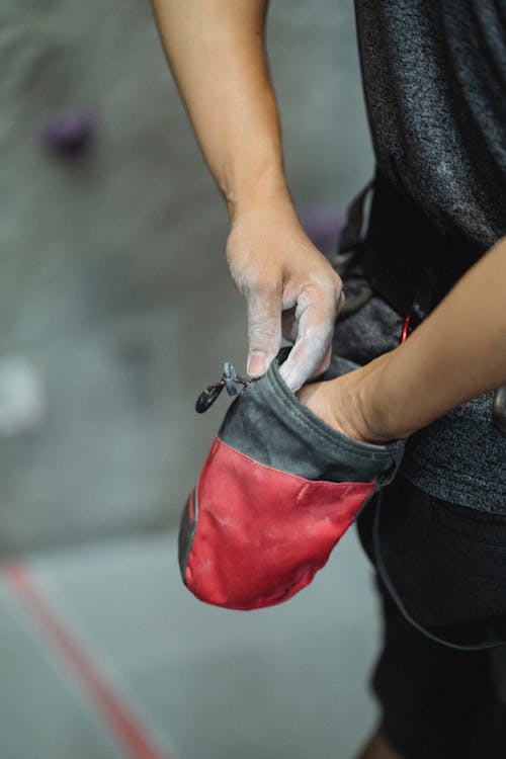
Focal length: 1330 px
[INFO] farthest of the spot at pixel (x=250, y=216) and the spot at pixel (x=6, y=447): spot at pixel (x=6, y=447)
[INFO] camera-to-purple climbing hold @ (x=69, y=133) distance (metres): 2.73
[INFO] depth at the spot at pixel (x=291, y=443) (metres): 1.51
[INFO] depth of the spot at pixel (x=432, y=466) (metres): 1.57
[INFO] estimated 3D distance, the purple climbing hold @ (x=69, y=133) to the spot at pixel (x=250, y=216) (metres): 1.16
